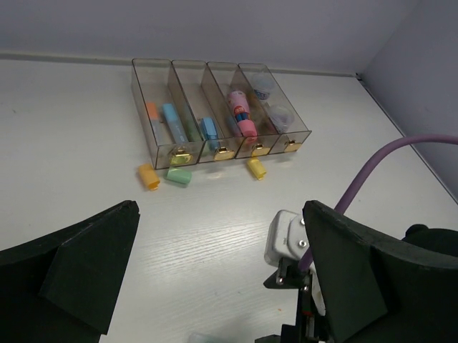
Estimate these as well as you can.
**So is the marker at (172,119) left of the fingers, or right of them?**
Left, I think.

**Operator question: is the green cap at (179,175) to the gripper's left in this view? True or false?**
true

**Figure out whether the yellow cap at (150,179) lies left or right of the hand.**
Left, that's it.

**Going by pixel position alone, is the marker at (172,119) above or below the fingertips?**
In the image, the marker at (172,119) is above the fingertips.

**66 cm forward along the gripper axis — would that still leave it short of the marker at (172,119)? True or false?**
false

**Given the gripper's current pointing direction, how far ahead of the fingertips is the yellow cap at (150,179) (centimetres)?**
Something like 19.5 cm.

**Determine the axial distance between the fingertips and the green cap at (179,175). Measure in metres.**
0.212 m.

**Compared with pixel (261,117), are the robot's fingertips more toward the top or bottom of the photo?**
The robot's fingertips are nearer the bottom of the photo than pixel (261,117).

